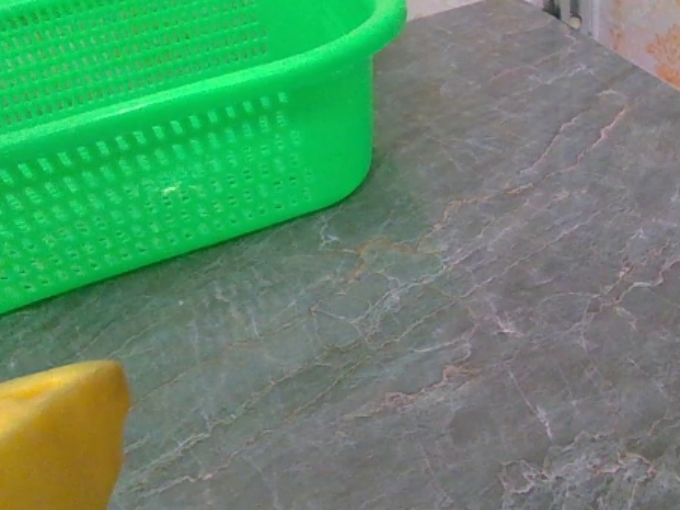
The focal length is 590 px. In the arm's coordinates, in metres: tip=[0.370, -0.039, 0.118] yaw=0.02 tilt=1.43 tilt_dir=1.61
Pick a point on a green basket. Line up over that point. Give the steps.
Green basket: pixel (130, 113)
Going straight down, the gripper lands: below the image
Offset right in the image ≈ -0.108 m
Offset up in the image ≈ 0.130 m
Image right, in the arm's axes = (cos(yaw), sin(yaw)) = (cos(0.02), sin(0.02)) = (1.000, 0.020)
Image up, in the arm's axes = (-sin(yaw), cos(yaw)) = (-0.020, 1.000)
Move = offset right × image right + offset up × image up = -0.108 × (1.000, 0.020) + 0.130 × (-0.020, 1.000) = (-0.111, 0.128) m
New position = tip + move = (0.370, -0.039) + (-0.111, 0.128) = (0.259, 0.089) m
Length of the move = √((-0.111)² + 0.128²) = 0.169 m
Lined up already (within 0.02 m)? 0.169 ≥ 0.02, so no
